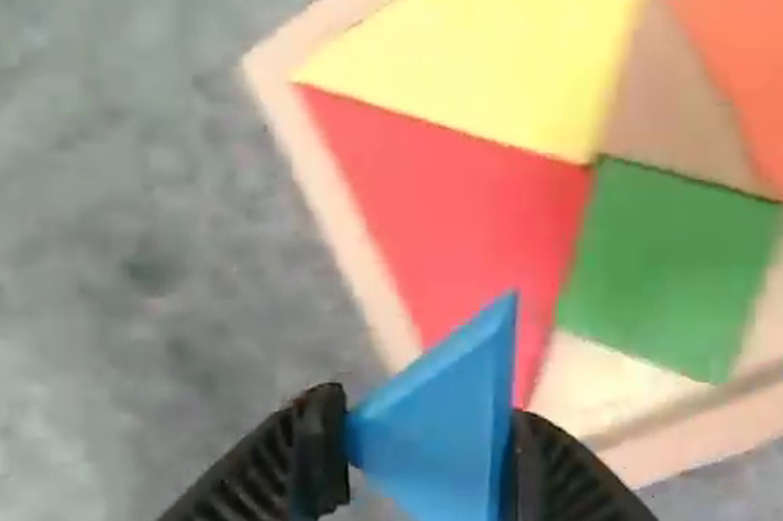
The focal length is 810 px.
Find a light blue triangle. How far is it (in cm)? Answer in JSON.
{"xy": [457, 494], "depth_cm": 12.3}
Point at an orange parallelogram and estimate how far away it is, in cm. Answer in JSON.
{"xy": [756, 8], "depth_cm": 15.9}
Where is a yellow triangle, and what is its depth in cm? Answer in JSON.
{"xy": [505, 38], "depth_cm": 18.4}
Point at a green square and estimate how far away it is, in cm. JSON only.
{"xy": [676, 261], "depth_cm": 17.4}
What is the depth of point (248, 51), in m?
0.227
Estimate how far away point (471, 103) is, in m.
0.190
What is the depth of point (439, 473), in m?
0.122
